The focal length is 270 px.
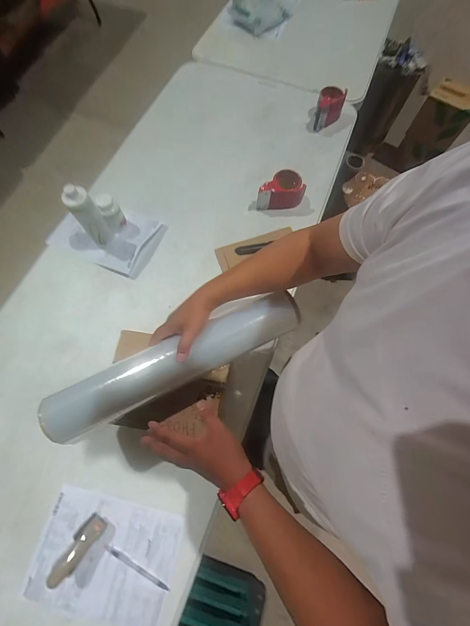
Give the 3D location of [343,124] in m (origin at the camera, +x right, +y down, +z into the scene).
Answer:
(0.421, -0.729, 1.050)

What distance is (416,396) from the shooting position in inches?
7.75

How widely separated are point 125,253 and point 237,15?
4.174 ft

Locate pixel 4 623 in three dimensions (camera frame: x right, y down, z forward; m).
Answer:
(-0.454, 0.614, 0.536)

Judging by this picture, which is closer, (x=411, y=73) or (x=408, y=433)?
(x=408, y=433)

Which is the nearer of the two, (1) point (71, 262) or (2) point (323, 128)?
(1) point (71, 262)

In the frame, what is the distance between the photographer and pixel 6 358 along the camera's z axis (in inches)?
27.73

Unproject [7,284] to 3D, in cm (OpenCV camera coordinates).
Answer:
(-157.9, -19.9, 188.6)

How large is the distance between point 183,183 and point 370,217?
928 millimetres

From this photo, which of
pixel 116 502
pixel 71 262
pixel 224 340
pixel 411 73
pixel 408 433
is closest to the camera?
pixel 408 433

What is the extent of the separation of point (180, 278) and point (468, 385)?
71.9 centimetres

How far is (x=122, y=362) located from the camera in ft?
1.715

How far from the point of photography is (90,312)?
2.561 feet

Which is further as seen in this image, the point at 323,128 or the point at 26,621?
the point at 323,128

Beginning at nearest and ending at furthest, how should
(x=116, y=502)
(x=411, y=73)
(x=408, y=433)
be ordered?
(x=408, y=433)
(x=116, y=502)
(x=411, y=73)

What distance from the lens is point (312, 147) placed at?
3.354 feet

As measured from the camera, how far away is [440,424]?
175 millimetres

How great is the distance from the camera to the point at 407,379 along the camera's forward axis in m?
0.206

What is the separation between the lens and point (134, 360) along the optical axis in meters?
0.526

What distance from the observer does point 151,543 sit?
1.948 ft

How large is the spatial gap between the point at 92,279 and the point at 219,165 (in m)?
0.624

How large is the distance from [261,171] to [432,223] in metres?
0.943

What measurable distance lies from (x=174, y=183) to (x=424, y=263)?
106.0cm
